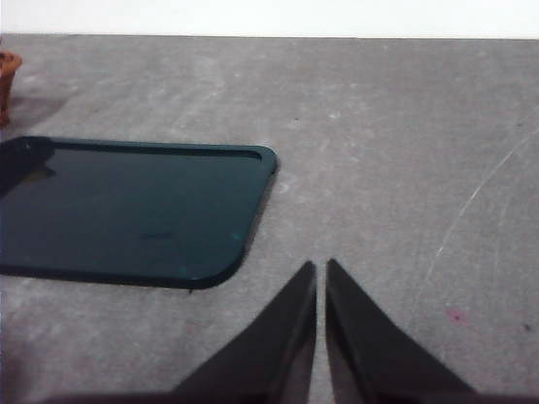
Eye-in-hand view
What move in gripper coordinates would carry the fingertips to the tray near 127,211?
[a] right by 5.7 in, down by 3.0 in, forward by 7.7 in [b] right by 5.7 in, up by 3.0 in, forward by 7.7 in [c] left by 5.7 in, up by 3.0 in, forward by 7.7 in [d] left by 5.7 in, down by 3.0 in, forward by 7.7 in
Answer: d
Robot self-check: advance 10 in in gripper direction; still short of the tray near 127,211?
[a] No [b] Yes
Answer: a
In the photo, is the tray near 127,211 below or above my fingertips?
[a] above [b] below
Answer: a
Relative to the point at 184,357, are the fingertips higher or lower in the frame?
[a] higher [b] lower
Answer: a
